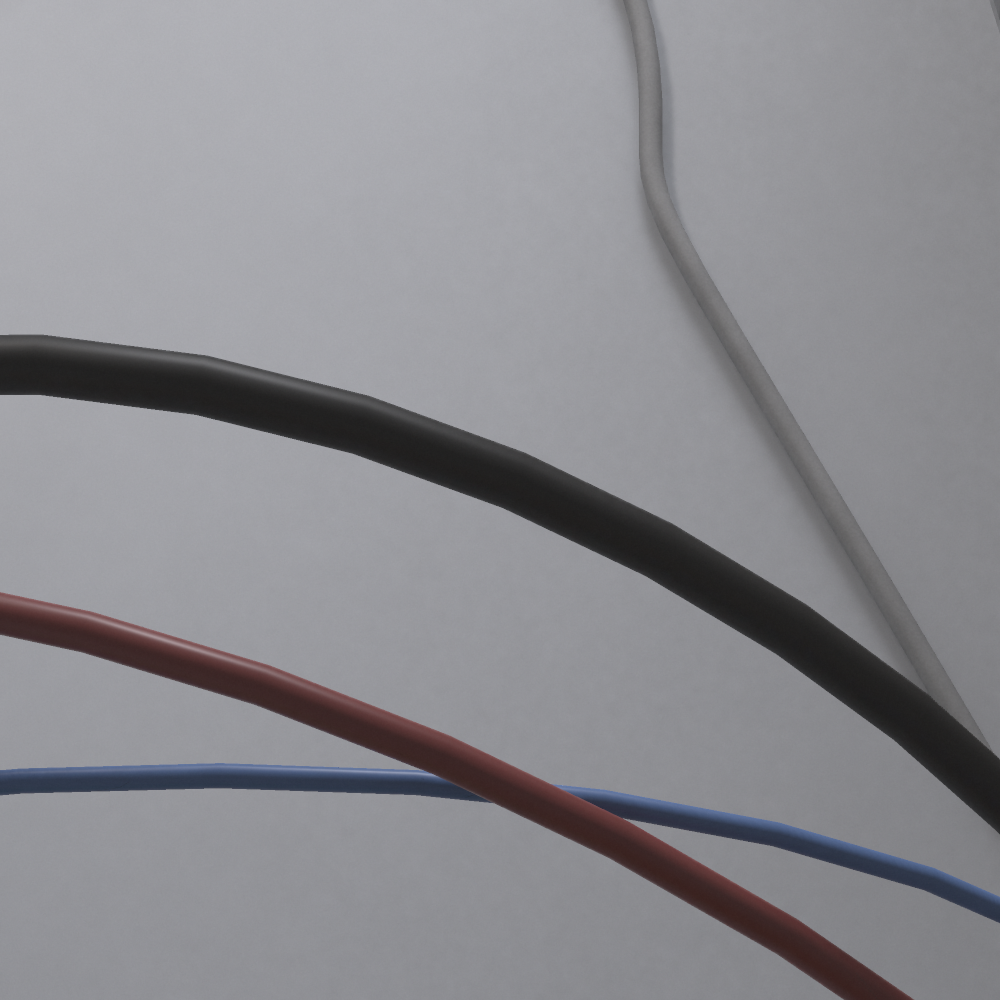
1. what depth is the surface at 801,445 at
about 66.7 centimeters
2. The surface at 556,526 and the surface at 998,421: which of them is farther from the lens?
the surface at 998,421
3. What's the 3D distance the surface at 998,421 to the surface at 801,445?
about 5.6 centimeters
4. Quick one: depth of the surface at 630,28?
about 73.0 centimeters
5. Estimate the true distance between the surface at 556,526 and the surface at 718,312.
about 30.8 centimeters
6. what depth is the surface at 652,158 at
about 70.4 centimeters
